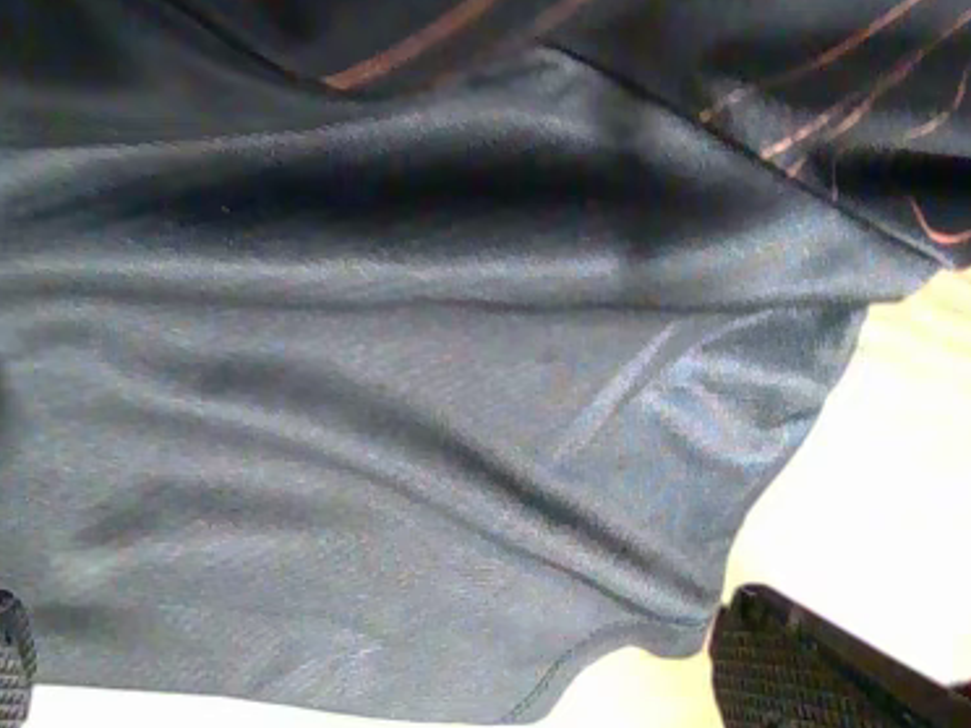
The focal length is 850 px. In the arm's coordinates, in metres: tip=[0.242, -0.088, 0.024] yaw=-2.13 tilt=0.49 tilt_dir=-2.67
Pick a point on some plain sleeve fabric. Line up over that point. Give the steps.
Plain sleeve fabric: at (314, 408)
Going straight down, the gripper lands at: (259, 408)
Gap right in the picture: about 0.009 m
Gap up in the picture: about -0.004 m
Picture right, in the arm's axes = (cos(yaw), sin(yaw)) = (cos(-2.13), sin(-2.13)) = (-0.531, -0.848)
Picture up, in the arm's axes = (-sin(yaw), cos(yaw)) = (0.848, -0.531)
Move = gap right * picture right + gap up * picture up = 0.009 * (-0.531, -0.848) + (-0.004) * (0.848, -0.531) = (-0.008, -0.006) m
Goal = tip + move = (0.242, -0.088) + (-0.008, -0.006) = (0.234, -0.094) m
Distance to move = sqrt((-0.008)^2 + (-0.006)^2) = 0.010 m
Lined up before moving (within 0.02 m)? 0.010 < 0.02, so yes
